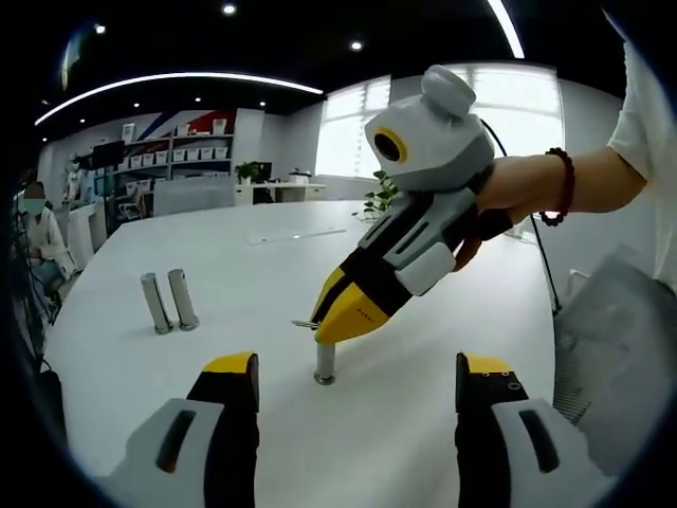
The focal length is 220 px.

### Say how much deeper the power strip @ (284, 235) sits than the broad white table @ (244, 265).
I'd say 19.3 centimetres.

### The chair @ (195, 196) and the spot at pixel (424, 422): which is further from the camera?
Probably the chair @ (195, 196).

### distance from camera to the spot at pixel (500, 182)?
12.9 centimetres from the camera.

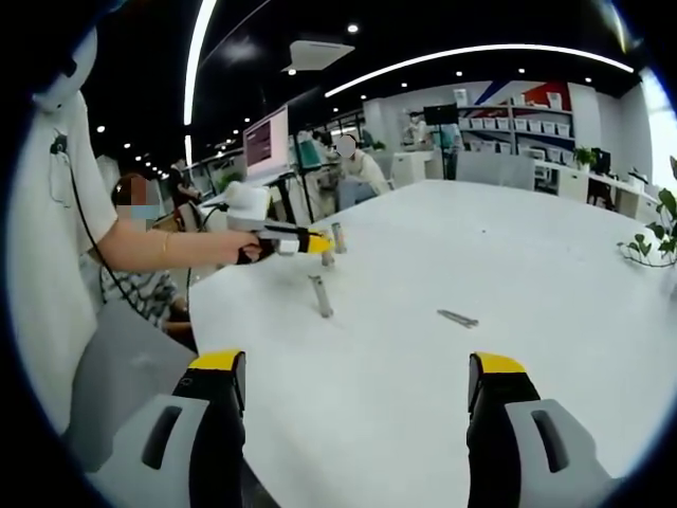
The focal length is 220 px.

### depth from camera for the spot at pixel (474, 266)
35.0 centimetres.

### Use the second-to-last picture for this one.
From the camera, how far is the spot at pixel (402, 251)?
Its depth is about 13.7 centimetres.

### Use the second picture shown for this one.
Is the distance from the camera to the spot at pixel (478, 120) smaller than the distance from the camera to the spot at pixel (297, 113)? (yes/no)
no

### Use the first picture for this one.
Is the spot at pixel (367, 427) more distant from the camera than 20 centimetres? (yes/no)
no

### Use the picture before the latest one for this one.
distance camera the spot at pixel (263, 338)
20.4 centimetres, roughly.

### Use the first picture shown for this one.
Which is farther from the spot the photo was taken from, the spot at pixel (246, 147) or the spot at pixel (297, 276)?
It's the spot at pixel (246, 147).

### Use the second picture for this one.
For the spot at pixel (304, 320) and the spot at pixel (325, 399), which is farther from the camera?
The spot at pixel (304, 320).

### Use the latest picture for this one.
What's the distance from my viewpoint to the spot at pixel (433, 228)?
The spot at pixel (433, 228) sits about 52.5 centimetres away.

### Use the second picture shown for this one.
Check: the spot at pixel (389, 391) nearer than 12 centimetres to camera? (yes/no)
no

